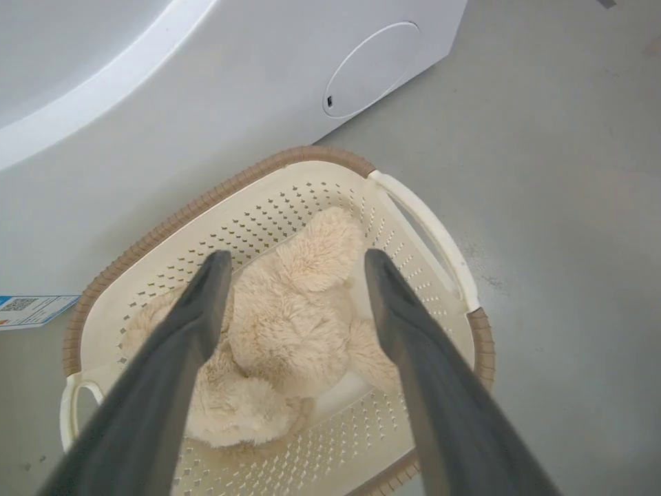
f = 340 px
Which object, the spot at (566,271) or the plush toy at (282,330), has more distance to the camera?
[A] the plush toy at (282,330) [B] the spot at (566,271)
B
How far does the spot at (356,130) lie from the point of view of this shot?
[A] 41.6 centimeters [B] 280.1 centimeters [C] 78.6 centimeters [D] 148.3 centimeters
A
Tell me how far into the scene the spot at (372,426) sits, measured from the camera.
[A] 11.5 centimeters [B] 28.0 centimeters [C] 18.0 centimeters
B
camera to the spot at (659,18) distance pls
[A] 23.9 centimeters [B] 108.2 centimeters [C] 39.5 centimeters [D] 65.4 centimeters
C
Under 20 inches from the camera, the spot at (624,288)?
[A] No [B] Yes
B
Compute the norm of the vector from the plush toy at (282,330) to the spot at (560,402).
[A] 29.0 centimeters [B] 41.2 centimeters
A
